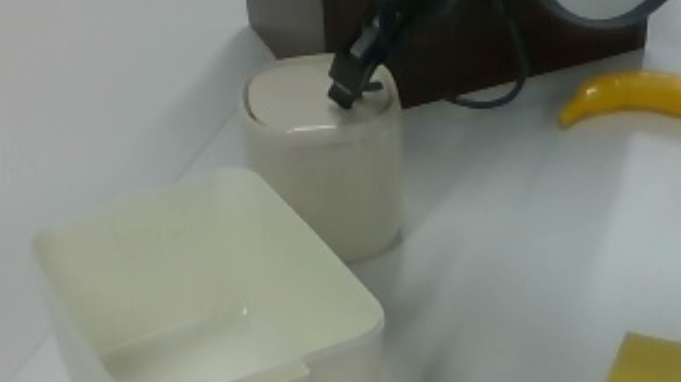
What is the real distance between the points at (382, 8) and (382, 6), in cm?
0.2
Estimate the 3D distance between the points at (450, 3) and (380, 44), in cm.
6.4
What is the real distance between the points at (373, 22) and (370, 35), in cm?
1.0
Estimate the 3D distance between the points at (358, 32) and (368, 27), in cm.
4.1
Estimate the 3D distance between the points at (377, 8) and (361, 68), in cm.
4.6
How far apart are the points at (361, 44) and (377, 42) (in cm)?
2.6
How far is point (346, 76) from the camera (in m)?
1.127
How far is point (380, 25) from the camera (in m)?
1.086
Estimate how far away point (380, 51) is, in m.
1.129
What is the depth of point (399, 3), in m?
1.068
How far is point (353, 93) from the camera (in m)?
1.166
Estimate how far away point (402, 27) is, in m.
1.102
